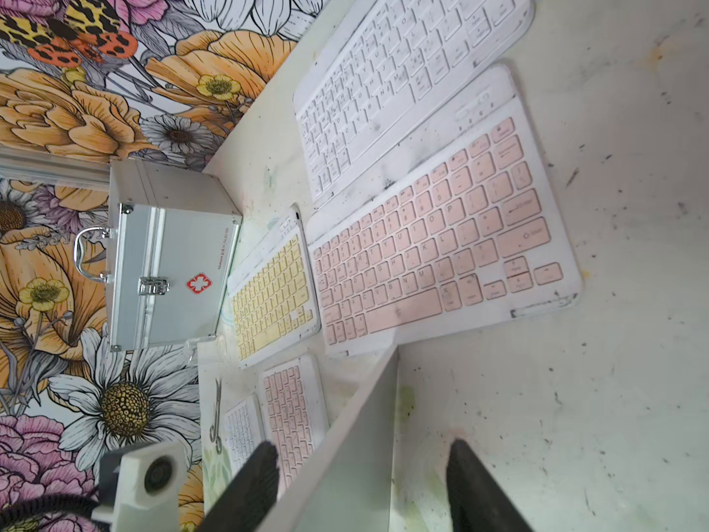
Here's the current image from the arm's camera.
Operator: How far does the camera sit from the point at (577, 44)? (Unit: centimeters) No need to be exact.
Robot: 18
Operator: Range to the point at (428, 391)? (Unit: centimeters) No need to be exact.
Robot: 26
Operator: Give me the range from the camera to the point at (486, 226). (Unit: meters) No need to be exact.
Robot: 0.22
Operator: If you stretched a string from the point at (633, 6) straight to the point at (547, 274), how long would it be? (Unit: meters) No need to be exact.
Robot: 0.13
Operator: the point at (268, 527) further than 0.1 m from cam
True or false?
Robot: false
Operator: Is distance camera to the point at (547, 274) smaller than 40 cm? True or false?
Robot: true
